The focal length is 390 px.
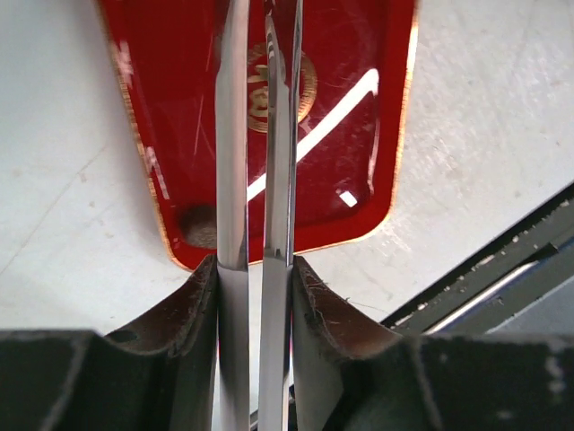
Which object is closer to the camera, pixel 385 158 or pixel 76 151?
pixel 76 151

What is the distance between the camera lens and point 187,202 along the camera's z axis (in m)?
0.263

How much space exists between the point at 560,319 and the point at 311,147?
1.435 feet

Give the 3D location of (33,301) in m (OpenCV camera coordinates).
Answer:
(-0.188, 0.063, 0.271)

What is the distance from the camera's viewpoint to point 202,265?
0.420ft

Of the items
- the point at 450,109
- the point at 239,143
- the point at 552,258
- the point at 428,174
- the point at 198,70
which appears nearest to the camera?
the point at 239,143

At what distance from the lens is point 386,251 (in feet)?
1.149

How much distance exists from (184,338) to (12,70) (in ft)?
0.659

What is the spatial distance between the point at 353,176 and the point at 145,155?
149mm

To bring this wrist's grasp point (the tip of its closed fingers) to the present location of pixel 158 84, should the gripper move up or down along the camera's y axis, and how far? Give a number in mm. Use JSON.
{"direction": "up", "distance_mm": 93}

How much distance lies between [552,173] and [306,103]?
0.824ft

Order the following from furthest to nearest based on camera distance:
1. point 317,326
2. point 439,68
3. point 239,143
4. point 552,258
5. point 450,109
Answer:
point 552,258
point 450,109
point 439,68
point 239,143
point 317,326

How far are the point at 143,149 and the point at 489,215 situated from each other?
305 mm

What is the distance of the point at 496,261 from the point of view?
1.319 feet

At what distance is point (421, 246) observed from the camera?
1.180 feet

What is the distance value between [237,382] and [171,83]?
6.73 inches

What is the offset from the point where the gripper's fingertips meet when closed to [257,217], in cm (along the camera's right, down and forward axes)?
(-0.9, -1.6, 12.8)

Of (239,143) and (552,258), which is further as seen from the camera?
(552,258)

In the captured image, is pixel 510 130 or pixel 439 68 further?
pixel 510 130

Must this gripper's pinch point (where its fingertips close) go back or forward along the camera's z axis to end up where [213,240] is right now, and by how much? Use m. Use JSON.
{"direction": "forward", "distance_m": 0.122}

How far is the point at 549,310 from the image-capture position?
48.1 centimetres

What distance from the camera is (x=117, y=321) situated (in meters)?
0.305

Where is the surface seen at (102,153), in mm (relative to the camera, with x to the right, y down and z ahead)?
(-113, -38, 229)

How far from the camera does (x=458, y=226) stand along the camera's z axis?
0.360 metres

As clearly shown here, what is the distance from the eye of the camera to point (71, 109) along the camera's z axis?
21.1cm

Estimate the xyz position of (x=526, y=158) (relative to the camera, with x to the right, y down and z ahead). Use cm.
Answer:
(20.1, -4.8, 33.7)

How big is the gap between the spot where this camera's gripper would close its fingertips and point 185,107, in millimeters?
125
